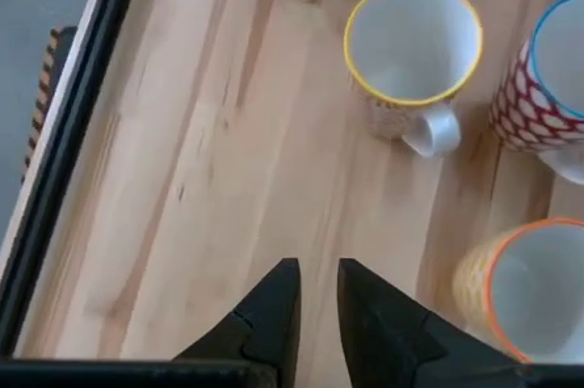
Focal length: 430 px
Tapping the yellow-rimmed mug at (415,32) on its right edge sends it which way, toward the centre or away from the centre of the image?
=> Toward the centre.
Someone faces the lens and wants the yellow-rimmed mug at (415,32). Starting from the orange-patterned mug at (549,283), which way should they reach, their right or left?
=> Right.
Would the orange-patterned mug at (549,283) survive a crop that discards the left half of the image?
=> Yes.
